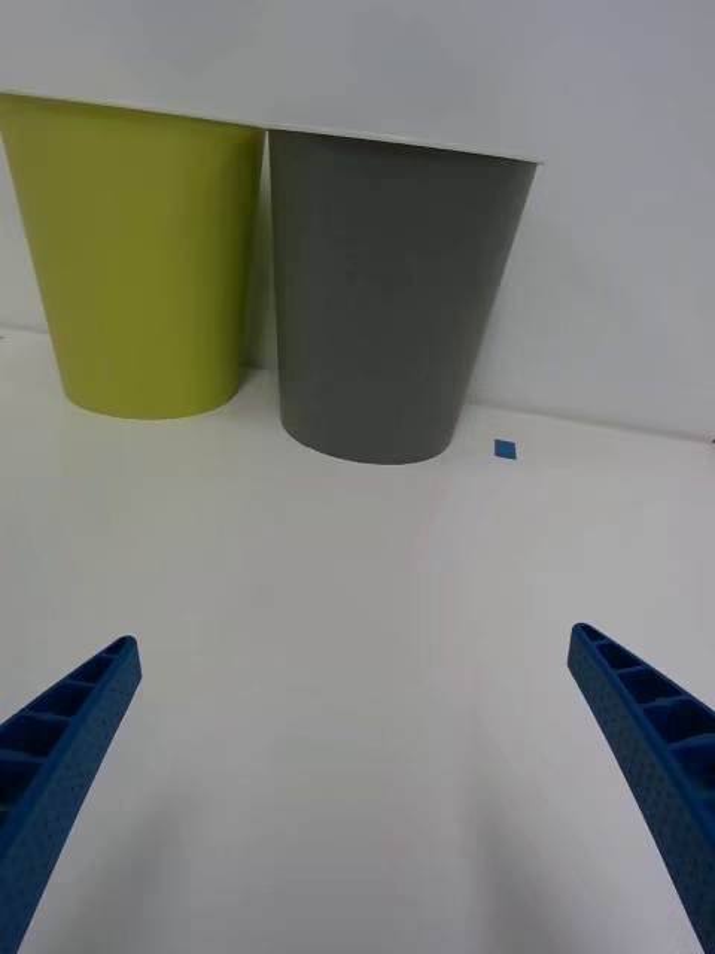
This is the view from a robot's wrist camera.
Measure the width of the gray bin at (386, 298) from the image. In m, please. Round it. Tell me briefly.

Edge to edge, the gray bin at (386, 298) spans 0.16 m.

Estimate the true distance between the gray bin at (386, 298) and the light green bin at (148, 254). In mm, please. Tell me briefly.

From the gray bin at (386, 298) to the light green bin at (148, 254) it is 187 mm.

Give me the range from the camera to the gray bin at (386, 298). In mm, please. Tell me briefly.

Relative to the camera, the gray bin at (386, 298) sits at a depth of 402 mm.

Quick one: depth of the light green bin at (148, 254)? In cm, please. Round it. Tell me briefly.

From the lens, the light green bin at (148, 254) is about 44 cm away.

